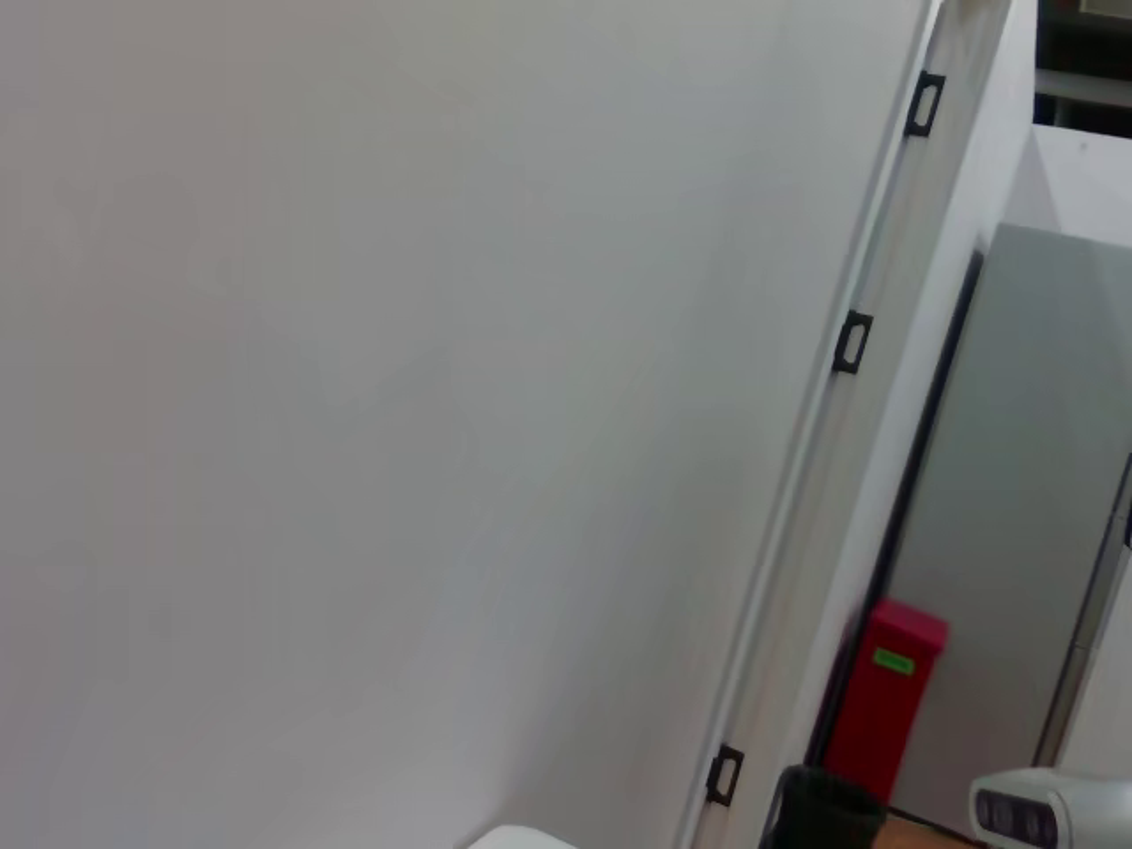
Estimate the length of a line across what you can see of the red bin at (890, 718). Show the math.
True size ≈ 16.0 cm
Edge pixels: (847, 687), (917, 711)
Size in pixels = √((917 - 847)² + (711 - 687)²) = 74 px
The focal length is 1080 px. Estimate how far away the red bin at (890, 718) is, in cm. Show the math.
Distance = focal length · true size / size in pixels = 1080 · 16.0 / 74 = 233.5 cm
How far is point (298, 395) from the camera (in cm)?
43.0
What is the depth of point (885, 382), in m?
1.790
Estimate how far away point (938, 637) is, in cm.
243.8
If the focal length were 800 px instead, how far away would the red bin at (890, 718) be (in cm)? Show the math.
Distance = focal length · true size / size in pixels = 800 · 16.0 / 74 = 173.0 cm
